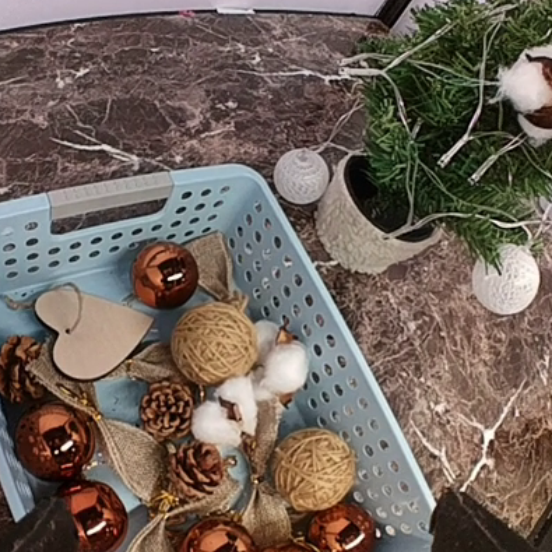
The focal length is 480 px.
Suppose the gripper grabbed at its current spot and missed the little pinecone at (166, 405); from the camera's view, was the miss to the right or left of the little pinecone at (166, 405)? Answer: Right
If you faced the camera, which of your ears, left or right, would be nearer to the little pinecone at (166, 405)? Answer: Right
